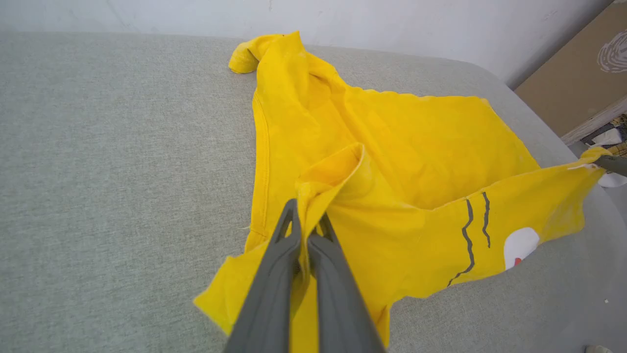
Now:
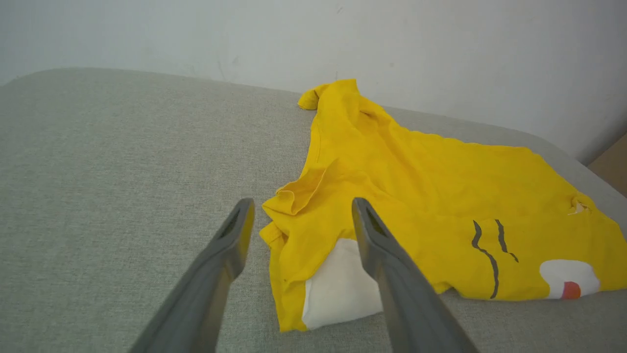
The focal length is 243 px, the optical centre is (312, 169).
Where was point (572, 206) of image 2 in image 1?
[512, 156]
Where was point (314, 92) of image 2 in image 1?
[249, 52]
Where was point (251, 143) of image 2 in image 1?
[179, 147]
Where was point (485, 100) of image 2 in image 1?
[435, 27]
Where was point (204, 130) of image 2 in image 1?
[109, 136]
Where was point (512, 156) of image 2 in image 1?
[463, 107]
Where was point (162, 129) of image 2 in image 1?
[46, 147]
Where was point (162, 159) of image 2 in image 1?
[61, 202]
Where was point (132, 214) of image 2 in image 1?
[48, 297]
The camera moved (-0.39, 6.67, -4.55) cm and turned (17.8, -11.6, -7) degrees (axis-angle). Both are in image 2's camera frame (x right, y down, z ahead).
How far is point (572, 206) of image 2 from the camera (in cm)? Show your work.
Same point in image 1: (512, 156)
Lens distortion: too large to triangulate
Depth ≈ 30.7 cm
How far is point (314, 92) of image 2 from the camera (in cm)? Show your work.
Same point in image 1: (249, 52)
Lens distortion: small
Without the rotation = (249, 52) rotated by (-17.8, 11.6, 7) degrees = (312, 134)
Disparity in y = 134 − 92 = 42 px
Pixels from centre = 134 − 169 = -35 px
Depth = (focal length × move down − pixels from centre × move ahead) / disparity = (243 × 6.67 − (-35) × (-4.55)) / 42 = (1620.81 − 159.25) / 42 = 1461.56 / 42 = 34.8 cm
